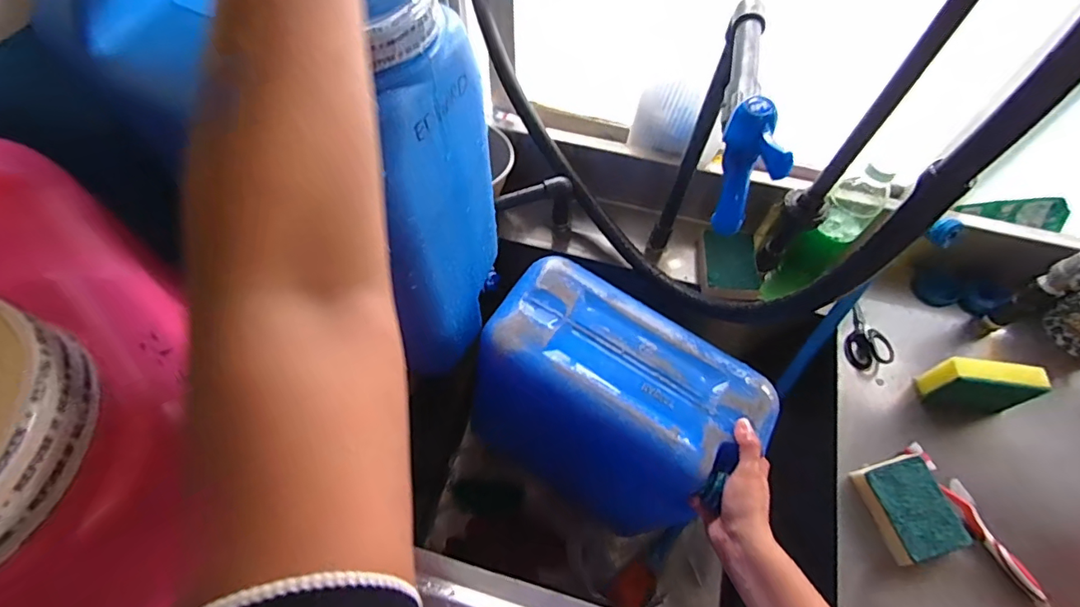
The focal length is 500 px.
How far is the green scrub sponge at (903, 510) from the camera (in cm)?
55.6
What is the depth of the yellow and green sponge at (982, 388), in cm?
60.5
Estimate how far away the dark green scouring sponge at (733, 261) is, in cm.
71.4
